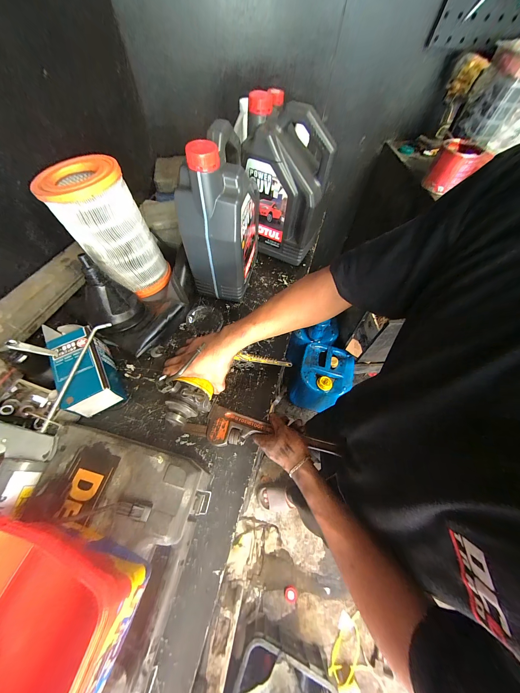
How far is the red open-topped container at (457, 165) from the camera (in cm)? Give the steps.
Opposite edges: (423, 187), (476, 146)
True size parallel to the image plane ≈ 18.8 cm
Size in pixels = √((476 - 423)² + (187 - 146)²) = 67 px
Focal length ≈ 230 px
Distance = focal length · true size / size in pixels = 230 · 18.8 / 67 = 64.5 cm
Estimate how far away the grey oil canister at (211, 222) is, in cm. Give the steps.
Opposite edges: (216, 120), (216, 298)
True size parallel to the image plane ≈ 42.6 cm
Size in pixels = 298 - 120 = 178 px
Distance = focal length · true size / size in pixels = 230 · 42.6 / 178 = 55.0 cm
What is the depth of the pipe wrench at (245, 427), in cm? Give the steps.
Opposite edges: (209, 412), (337, 455)
True size parallel to the image plane ≈ 27.7 cm
Size in pixels = √((337 - 209)² + (455 - 412)²) = 135 px
Distance = focal length · true size / size in pixels = 230 · 27.7 / 135 = 47.2 cm
